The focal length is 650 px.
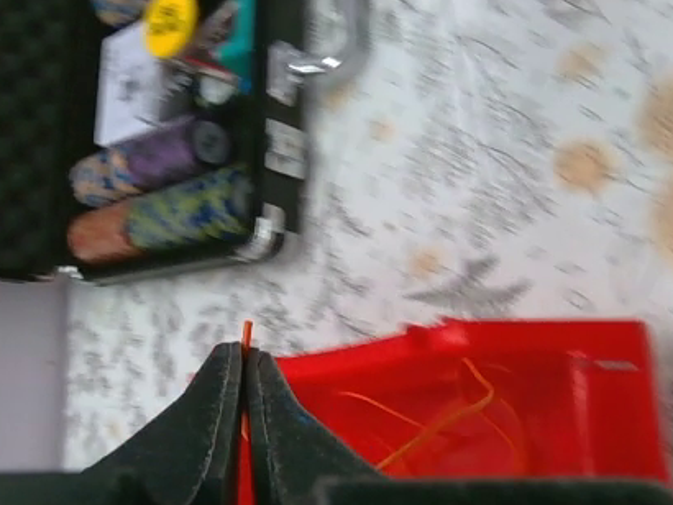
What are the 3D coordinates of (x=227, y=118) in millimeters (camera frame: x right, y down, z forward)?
(-68, -83, 401)

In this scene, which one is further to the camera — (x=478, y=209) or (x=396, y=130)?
(x=396, y=130)

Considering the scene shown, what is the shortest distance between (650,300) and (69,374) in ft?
1.42

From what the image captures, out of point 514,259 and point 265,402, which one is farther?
point 514,259

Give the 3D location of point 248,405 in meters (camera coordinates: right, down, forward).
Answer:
(-0.014, 0.025, 0.104)

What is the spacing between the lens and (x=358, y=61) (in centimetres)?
36.7

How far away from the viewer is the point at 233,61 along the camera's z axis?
1.260ft

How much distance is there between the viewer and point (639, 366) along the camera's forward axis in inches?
8.83

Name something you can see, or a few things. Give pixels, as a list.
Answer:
- cables (466, 412)

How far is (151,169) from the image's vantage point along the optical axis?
0.41 meters

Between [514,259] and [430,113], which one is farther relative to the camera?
[430,113]

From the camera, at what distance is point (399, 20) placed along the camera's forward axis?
354 millimetres

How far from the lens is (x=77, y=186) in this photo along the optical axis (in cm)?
45.6

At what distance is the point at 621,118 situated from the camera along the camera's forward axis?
274 millimetres

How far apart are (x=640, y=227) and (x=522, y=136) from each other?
0.213 feet

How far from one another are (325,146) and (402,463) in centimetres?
17.7

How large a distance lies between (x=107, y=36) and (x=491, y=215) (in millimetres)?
352

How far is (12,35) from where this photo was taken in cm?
48.2
